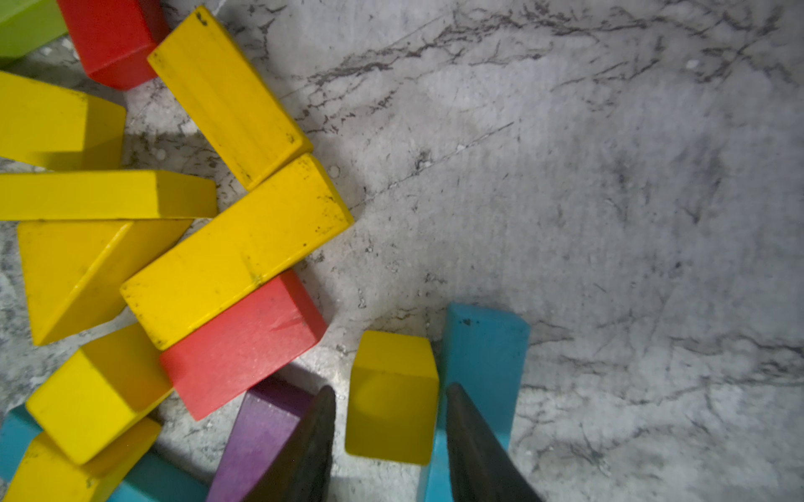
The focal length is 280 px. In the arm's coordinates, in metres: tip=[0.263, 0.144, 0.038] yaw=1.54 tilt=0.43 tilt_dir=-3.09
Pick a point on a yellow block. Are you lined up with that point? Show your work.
Yellow block: pixel (391, 361)
Spot straight below the gripper: (393, 404)
Offset right in the picture ≈ -0.001 m
Offset up in the picture ≈ 0.013 m
Picture right, in the arm's axes = (cos(yaw), sin(yaw)) = (cos(1.54), sin(1.54)) = (0.031, 1.000)
Picture up, in the arm's axes = (-sin(yaw), cos(yaw)) = (-1.000, 0.031)
Move = offset right × picture right + offset up × picture up = -0.001 × (0.031, 1.000) + 0.013 × (-1.000, 0.031) = (-0.013, -0.001) m
New position = tip + move = (0.263, 0.144) + (-0.013, -0.001) = (0.250, 0.143) m
Distance to move = √((-0.013)² + (-0.001)²) = 0.013 m
Lined up (within 0.02 m)? 0.013 < 0.02, so yes
